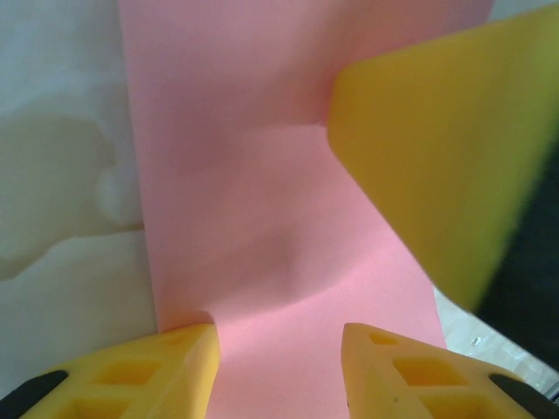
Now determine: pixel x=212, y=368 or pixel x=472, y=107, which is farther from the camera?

Pixel x=212, y=368

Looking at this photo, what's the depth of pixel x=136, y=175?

6.7 centimetres

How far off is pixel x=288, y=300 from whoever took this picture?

10.1 centimetres

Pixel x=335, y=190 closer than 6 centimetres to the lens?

No

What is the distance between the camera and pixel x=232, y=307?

9.2 centimetres

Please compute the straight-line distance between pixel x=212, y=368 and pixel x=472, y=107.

8.7 centimetres

